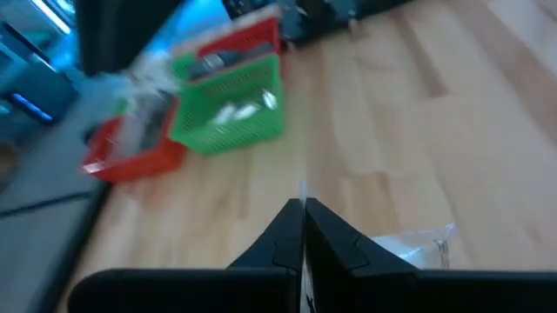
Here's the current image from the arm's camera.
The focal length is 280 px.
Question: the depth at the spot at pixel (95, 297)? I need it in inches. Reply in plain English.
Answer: Looking through the camera, the spot at pixel (95, 297) is about 1.4 inches away.

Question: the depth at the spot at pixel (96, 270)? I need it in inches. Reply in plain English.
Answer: Looking through the camera, the spot at pixel (96, 270) is about 14.0 inches away.

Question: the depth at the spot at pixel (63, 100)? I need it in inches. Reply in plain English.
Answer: Looking through the camera, the spot at pixel (63, 100) is about 120.4 inches away.

